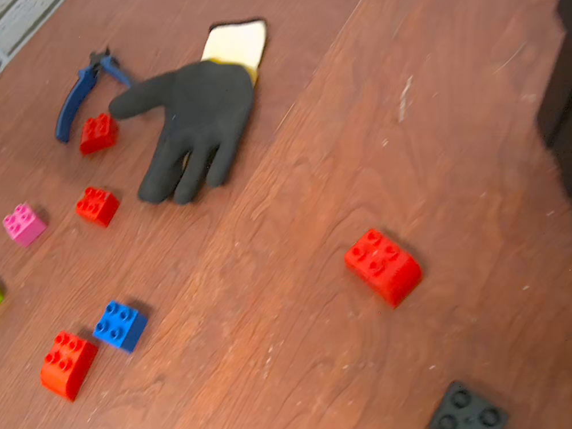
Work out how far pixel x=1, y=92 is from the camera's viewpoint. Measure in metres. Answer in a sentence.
The camera is separated from pixel x=1, y=92 by 0.559 m.
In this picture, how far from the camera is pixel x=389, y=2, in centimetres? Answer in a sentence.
Pixel x=389, y=2 lies at roughly 46.0 cm from the camera.
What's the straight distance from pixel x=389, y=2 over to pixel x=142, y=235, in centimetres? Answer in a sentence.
Pixel x=389, y=2 and pixel x=142, y=235 are 35.3 cm apart.
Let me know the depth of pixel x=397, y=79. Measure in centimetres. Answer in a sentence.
Relative to the camera, pixel x=397, y=79 sits at a depth of 40.3 cm.
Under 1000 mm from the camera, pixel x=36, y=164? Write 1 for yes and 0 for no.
1
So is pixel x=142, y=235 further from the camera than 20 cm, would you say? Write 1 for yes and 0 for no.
1
